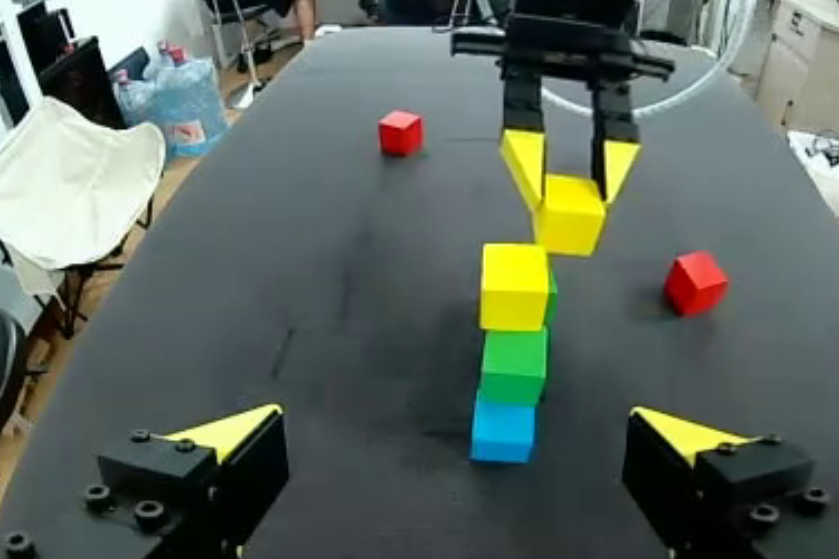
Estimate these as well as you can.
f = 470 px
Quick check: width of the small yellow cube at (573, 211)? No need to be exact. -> About 35 mm
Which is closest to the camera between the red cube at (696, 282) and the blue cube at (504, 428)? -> The blue cube
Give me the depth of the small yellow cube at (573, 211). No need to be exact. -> About 226 mm
